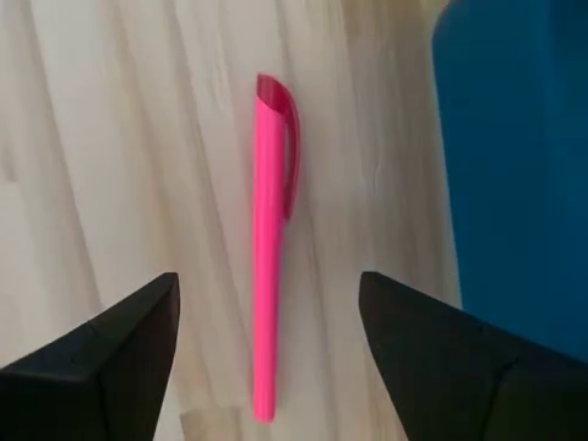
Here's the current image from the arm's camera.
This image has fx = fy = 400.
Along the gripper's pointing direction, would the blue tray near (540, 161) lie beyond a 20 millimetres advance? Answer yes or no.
Yes.
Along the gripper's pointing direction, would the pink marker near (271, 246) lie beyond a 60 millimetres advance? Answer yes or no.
No.
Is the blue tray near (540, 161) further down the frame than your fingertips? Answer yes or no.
No.
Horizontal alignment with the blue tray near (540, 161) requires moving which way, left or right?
Should be right.
